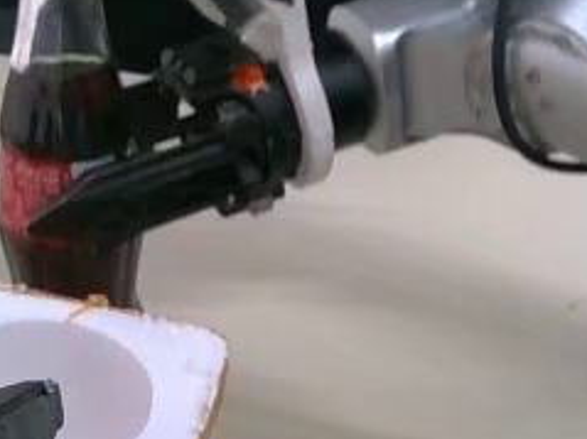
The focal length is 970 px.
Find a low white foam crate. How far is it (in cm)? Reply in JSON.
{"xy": [138, 376], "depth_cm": 26.6}
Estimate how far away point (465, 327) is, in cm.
47.9
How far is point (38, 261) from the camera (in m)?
0.363
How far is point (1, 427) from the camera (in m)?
0.086
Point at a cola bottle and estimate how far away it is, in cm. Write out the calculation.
Pixel: (62, 91)
Edges: (1, 116), (116, 116)
Apparent size = 116 − 1 = 115 px
Real size ≈ 4.2 cm
Depth = focal length × real size ÷ apparent size = 970 × 4.2 ÷ 115 = 35.4 cm
